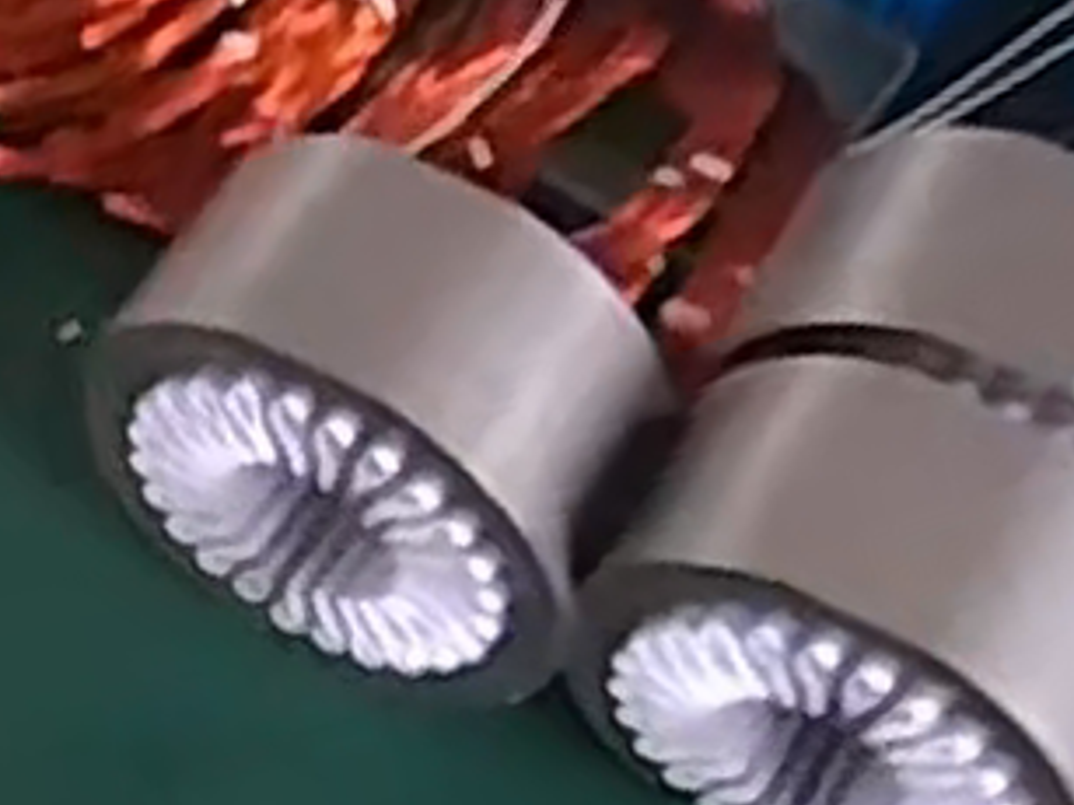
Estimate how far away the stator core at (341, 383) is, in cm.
69.3
